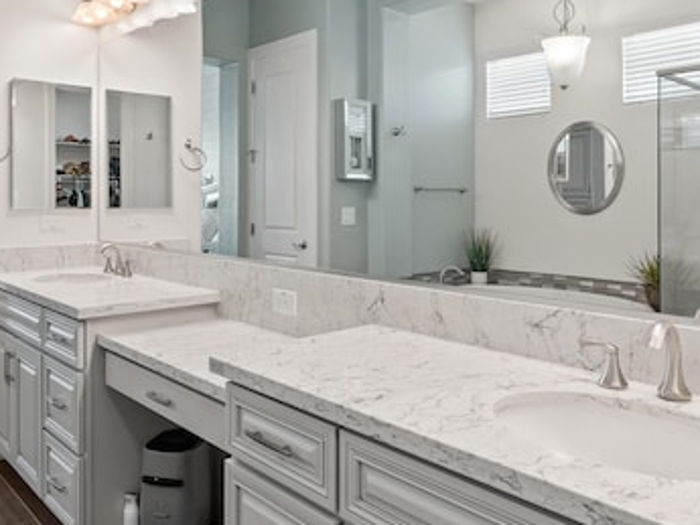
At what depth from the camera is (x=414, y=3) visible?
1729 millimetres

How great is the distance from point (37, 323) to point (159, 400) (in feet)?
2.91

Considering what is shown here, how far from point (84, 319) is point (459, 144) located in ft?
4.57

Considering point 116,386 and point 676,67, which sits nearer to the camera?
point 676,67

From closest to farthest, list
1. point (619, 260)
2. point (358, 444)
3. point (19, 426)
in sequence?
point (358, 444) → point (619, 260) → point (19, 426)

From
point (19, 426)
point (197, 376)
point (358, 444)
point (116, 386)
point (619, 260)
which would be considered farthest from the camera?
point (19, 426)

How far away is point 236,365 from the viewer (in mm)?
1382

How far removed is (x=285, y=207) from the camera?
2150mm

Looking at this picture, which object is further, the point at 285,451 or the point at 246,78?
the point at 246,78

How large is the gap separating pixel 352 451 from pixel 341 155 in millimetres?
991

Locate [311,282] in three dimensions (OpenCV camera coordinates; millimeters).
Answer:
(-132, 66, 2123)

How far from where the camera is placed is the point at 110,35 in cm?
327

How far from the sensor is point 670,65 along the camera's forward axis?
131 centimetres

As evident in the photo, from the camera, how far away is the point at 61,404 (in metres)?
2.31

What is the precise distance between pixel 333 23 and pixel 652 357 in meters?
1.26

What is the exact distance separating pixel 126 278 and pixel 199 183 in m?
0.76

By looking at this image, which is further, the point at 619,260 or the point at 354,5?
the point at 354,5

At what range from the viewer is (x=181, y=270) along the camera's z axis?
2783 millimetres

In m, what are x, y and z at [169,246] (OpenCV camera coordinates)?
(-0.84, -0.07, 2.92)

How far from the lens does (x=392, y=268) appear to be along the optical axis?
73.4 inches

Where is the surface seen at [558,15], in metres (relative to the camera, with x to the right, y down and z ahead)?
(0.46, -0.56, 1.49)

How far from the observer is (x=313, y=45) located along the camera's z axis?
1992 mm

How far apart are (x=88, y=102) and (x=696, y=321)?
9.82 feet
